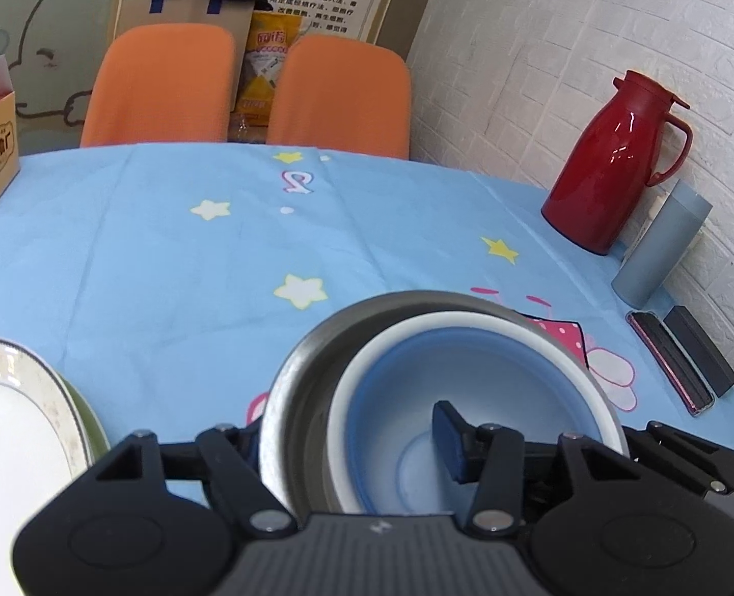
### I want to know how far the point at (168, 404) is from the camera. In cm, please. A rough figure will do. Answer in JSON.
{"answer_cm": 18}

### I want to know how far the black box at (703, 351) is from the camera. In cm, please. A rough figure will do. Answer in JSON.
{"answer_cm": 34}

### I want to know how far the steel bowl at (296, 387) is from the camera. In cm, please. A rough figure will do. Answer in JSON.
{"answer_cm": 12}

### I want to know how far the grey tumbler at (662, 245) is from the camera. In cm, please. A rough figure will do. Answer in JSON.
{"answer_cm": 36}

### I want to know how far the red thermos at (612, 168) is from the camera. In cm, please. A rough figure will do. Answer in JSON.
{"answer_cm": 44}

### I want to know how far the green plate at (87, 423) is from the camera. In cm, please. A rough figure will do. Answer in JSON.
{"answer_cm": 13}

